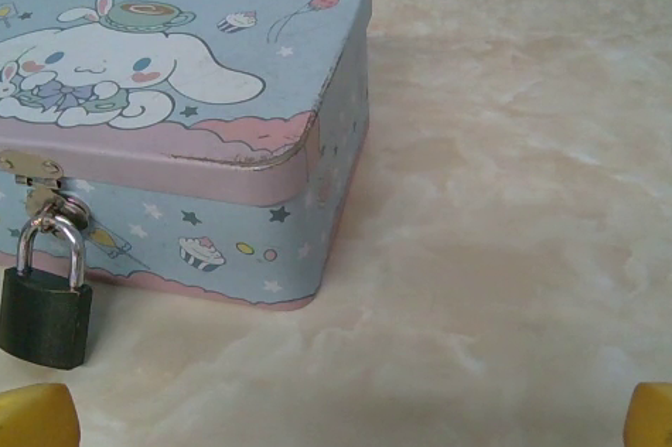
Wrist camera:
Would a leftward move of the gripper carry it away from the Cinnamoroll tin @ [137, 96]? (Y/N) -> N
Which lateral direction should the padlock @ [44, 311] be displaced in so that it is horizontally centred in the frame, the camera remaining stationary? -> right
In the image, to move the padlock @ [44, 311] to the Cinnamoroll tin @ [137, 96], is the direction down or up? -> up
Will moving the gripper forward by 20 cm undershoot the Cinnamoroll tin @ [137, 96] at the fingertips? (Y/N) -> N
